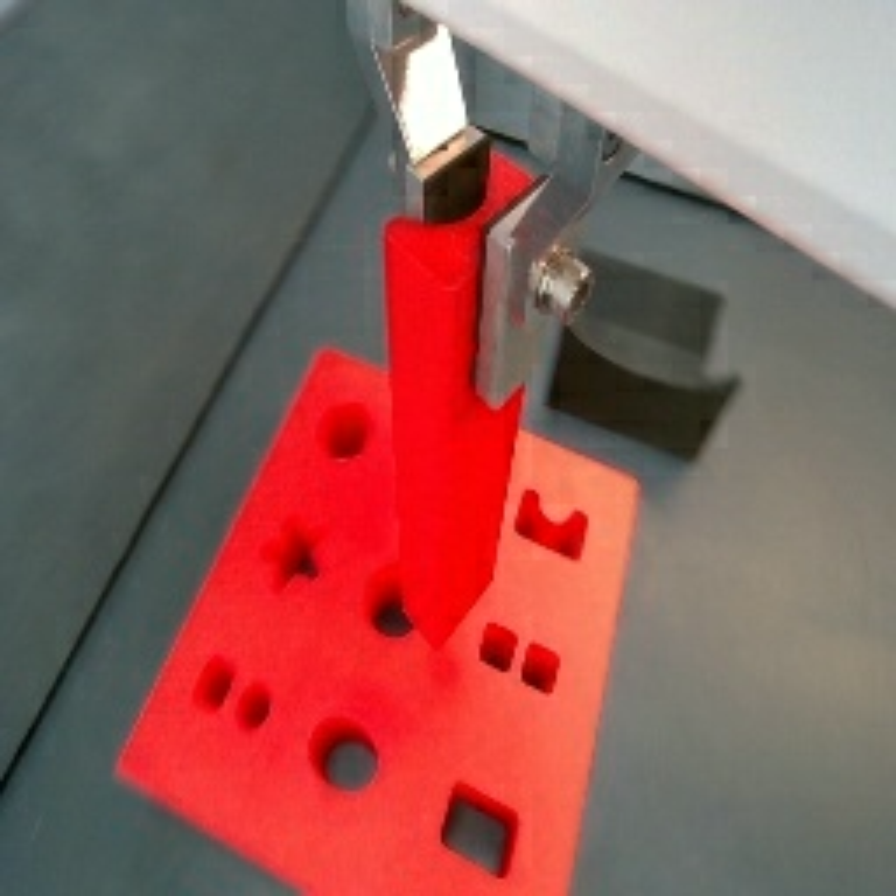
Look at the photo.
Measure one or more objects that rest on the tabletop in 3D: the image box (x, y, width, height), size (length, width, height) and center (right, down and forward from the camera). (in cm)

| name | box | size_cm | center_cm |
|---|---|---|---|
| black plastic part | [550, 256, 188, 202] | [11.3, 10.7, 6.2] | [15.0, -6.2, 42.6] |

